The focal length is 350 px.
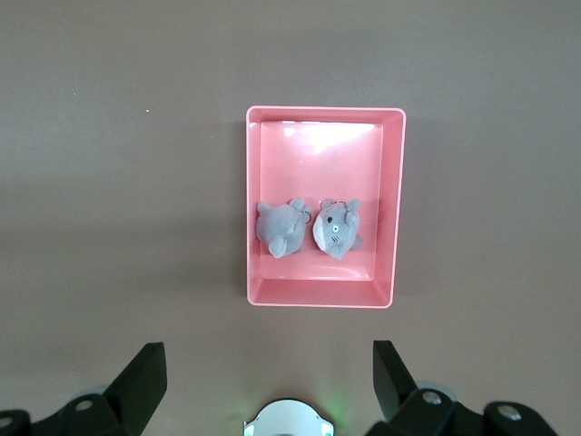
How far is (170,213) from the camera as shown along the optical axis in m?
0.661

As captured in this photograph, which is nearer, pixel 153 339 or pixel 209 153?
pixel 209 153

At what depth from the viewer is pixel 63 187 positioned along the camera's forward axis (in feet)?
2.157

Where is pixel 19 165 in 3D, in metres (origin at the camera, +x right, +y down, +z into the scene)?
(-0.511, -0.101, 0.651)

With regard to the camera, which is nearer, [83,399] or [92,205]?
[83,399]

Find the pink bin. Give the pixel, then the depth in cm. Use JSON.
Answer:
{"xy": [389, 209], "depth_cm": 59.0}

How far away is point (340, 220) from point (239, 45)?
0.346m

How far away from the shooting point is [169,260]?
67.9 centimetres

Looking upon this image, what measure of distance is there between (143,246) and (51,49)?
381 millimetres

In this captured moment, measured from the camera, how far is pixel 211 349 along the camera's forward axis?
2.342 feet

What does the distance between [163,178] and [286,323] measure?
36.6 cm

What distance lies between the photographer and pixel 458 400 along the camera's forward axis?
0.722 metres

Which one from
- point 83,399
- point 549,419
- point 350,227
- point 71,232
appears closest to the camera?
point 83,399

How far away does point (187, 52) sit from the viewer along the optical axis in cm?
60.5

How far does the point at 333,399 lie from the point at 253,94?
2.050ft

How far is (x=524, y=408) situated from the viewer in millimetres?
96

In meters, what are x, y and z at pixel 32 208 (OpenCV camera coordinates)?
(-0.499, -0.021, 0.667)

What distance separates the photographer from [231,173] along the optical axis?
644 millimetres
